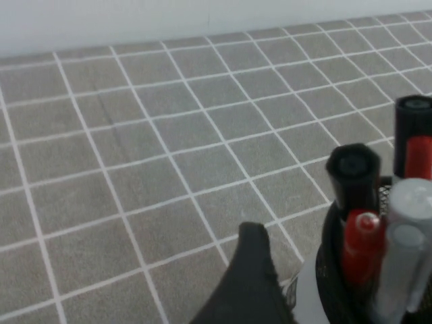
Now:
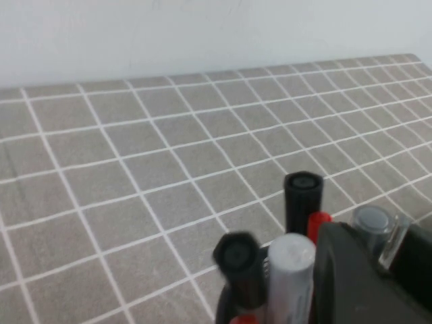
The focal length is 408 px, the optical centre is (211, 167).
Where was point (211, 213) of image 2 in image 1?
[295, 163]
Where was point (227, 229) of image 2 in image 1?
[312, 179]
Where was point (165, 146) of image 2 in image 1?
[246, 98]
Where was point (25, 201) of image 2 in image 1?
[121, 146]
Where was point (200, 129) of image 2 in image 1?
[281, 82]
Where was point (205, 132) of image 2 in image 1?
[286, 85]
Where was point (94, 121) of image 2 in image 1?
[177, 76]
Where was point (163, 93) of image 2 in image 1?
[242, 48]
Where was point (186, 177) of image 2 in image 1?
[269, 128]
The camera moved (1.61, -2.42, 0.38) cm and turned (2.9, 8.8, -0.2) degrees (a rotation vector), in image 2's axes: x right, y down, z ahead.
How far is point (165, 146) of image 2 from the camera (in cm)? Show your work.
Same point in image 1: (246, 98)
Lens distortion: small
Without the rotation = (246, 98) rotated by (-2.9, -8.8, 0.2) degrees = (183, 119)
Disparity in y = 119 - 146 = -27 px
Pixels from centre = 119 - 167 = -48 px
Depth = (focal length · move down - pixels from centre · move ahead) / disparity = (408 · (-2.42) - (-48) · 0.38) / (-27) = (-987.36 - (-18.24)) / (-27) = -969.12 / (-27) = 35.9 cm
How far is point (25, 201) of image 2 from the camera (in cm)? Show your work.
Same point in image 1: (121, 146)
Lens distortion: small
Without the rotation = (121, 146) rotated by (-2.9, -8.8, 0.2) degrees = (53, 166)
Disparity in y = 166 - 201 = -35 px
Pixels from centre = 166 - 167 = -1 px
Depth = (focal length · move down - pixels from centre · move ahead) / disparity = (408 · (-2.42) - (-1) · 0.38) / (-35) = (-987.36 - (-0.38)) / (-35) = -986.98 / (-35) = 28.2 cm
